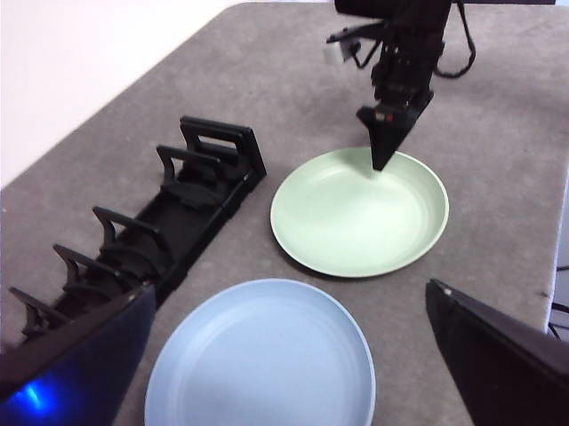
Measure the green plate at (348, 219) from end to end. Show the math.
Physical span: about 20.0 cm
Edges: (270, 217), (448, 207)
Span in pixels = sqrt((448 - 270)^2 + (217 - 207)^2) = 178 px
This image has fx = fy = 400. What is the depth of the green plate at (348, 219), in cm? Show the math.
Depth = focal length * physical span / span in pixels = 400 * 20.0 / 178 = 44.9 cm
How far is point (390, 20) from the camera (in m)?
0.415
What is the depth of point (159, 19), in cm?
87.2
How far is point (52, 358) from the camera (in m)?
0.084
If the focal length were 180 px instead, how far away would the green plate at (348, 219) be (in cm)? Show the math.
Depth = focal length * physical span / span in pixels = 180 * 20.0 / 178 = 20.2 cm
